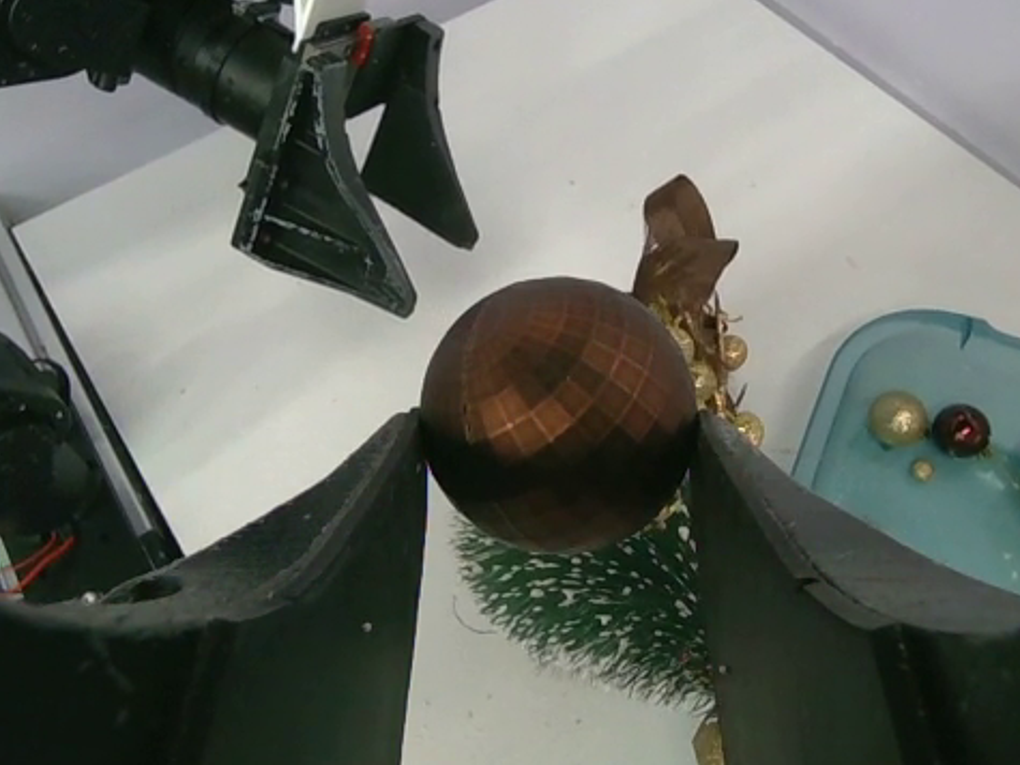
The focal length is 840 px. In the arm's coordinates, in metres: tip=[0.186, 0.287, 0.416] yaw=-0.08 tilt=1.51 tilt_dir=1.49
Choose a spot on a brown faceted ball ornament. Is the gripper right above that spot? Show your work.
Brown faceted ball ornament: at (555, 400)
Spot straight below the gripper: (561, 430)
Offset right in the picture ~ -0.001 m
Offset up in the picture ~ -0.005 m (as if seen from straight overhead; perspective puts the point's pixel above the landing spot)
Picture right, in the arm's axes = (cos(yaw), sin(yaw)) = (cos(-0.08), sin(-0.08)) = (0.997, -0.080)
Picture up, in the arm's axes = (-sin(yaw), cos(yaw)) = (0.080, 0.997)
Move = offset right * picture right + offset up * picture up = -0.001 * (0.997, -0.080) + (-0.005) * (0.080, 0.997) = (-0.001, -0.005) m
New position = tip + move = (0.186, 0.287) + (-0.001, -0.005) = (0.185, 0.282) m
Length of the move = sqrt((-0.001)**2 + (-0.005)**2) = 0.005 m
Lined up (within 0.02 m)? 0.005 < 0.02, so yes
